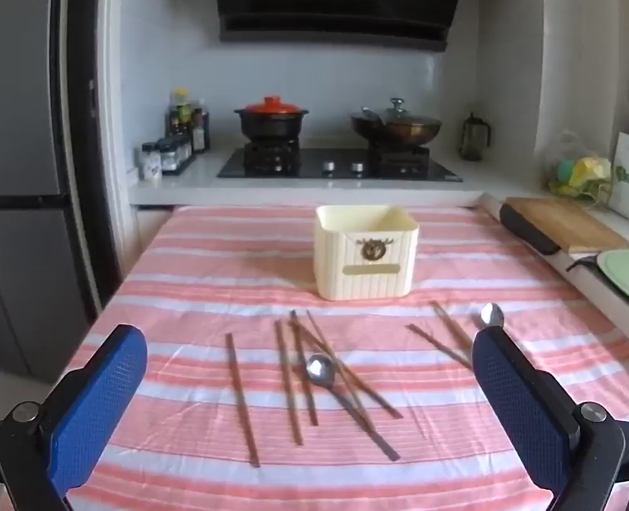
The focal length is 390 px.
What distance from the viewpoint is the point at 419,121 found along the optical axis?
116.8 centimetres

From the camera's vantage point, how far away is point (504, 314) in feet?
1.98

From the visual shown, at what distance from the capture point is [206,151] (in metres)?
1.43

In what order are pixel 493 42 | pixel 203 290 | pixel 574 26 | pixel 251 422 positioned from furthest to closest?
pixel 493 42 → pixel 574 26 → pixel 203 290 → pixel 251 422

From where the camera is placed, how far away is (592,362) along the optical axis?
47.1cm

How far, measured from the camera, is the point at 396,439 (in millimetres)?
392

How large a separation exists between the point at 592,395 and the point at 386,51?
4.647ft

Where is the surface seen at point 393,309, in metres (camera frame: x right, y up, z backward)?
(0.129, -0.090, -0.625)

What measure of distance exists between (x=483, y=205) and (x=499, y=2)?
2.813 ft

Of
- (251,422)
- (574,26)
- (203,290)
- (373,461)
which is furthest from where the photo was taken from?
(574,26)

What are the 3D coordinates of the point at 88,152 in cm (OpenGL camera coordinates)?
(-60.1, 26.0, -87.5)

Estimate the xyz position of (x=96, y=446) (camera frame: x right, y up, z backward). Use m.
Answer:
(-0.053, -0.049, -0.076)

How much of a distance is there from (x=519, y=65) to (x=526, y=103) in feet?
0.49

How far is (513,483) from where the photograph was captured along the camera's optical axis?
31.6cm

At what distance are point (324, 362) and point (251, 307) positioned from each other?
0.18 meters

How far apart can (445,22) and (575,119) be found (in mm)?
608

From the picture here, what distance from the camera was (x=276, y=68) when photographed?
1.40 meters

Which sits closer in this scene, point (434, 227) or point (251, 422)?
point (251, 422)

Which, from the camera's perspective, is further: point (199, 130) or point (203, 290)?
point (199, 130)

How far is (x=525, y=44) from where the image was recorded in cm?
104.5

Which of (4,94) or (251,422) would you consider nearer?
(251,422)

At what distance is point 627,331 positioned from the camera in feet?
1.61

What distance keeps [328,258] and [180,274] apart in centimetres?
28.6
